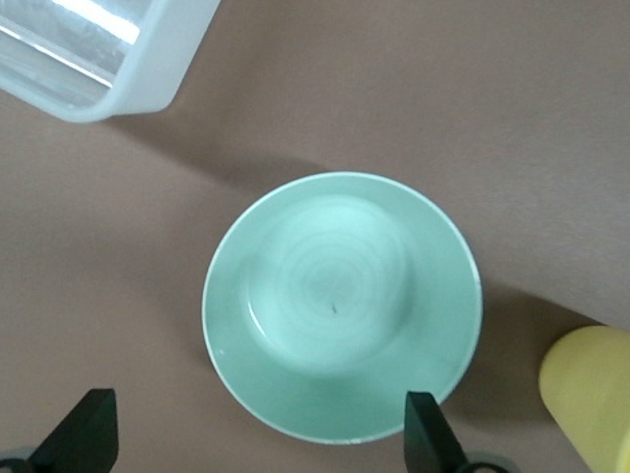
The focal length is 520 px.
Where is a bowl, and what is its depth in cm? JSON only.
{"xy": [342, 303], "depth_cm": 26.5}
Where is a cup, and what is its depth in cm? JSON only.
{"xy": [627, 418], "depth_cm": 20.2}
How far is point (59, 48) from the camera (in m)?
0.24
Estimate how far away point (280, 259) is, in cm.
26.0
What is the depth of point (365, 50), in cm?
24.7
